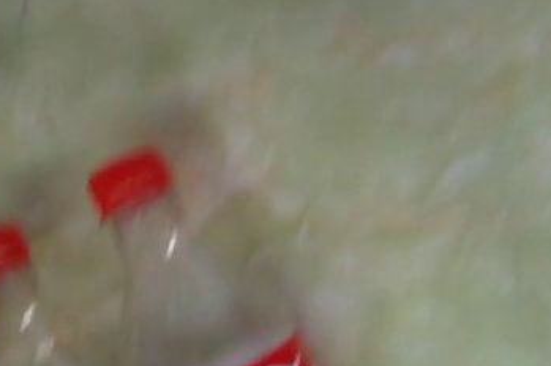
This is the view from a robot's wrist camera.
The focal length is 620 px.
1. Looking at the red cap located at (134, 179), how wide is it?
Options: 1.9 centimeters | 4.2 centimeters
1.9 centimeters
